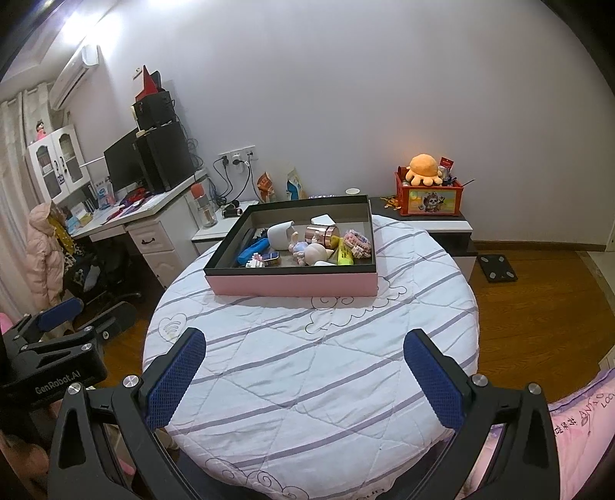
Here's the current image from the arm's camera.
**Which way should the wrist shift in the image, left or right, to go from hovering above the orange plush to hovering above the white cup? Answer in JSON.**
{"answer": "left"}

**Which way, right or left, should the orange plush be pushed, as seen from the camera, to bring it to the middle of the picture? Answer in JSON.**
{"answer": "left"}

